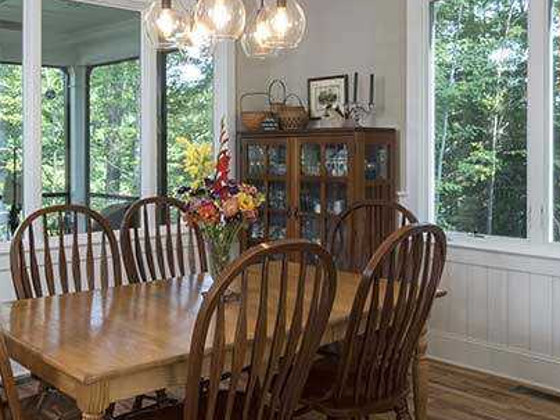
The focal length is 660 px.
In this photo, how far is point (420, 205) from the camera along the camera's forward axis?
14.3 ft

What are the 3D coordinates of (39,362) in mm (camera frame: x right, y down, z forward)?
(-712, 452, 1909)

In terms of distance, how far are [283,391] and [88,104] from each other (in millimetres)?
2824

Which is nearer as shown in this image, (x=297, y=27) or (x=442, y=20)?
(x=297, y=27)

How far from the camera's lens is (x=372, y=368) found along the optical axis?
2.37 metres

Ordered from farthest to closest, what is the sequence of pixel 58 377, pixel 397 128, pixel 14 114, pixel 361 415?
1. pixel 397 128
2. pixel 14 114
3. pixel 361 415
4. pixel 58 377

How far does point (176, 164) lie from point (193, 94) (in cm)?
53

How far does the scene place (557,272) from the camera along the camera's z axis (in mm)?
3840

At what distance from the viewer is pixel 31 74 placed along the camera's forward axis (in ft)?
12.5

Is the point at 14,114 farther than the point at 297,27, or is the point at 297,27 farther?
the point at 14,114

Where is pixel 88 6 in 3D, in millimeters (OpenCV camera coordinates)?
(-1242, -1321, 4115)

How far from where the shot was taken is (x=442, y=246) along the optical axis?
2.43m

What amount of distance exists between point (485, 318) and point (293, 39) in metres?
2.29

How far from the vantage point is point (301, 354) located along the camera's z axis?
1954 millimetres

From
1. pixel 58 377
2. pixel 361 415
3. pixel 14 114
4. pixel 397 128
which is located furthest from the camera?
pixel 397 128

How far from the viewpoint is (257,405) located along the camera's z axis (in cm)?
209

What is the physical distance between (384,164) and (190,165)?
2.19m

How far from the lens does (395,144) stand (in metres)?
4.46

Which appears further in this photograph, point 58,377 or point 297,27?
point 297,27

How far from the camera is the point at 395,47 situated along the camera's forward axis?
4450mm

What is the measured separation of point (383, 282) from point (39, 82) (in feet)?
7.56

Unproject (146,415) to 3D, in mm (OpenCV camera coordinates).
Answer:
(-444, 676, 2178)

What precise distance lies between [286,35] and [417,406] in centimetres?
159
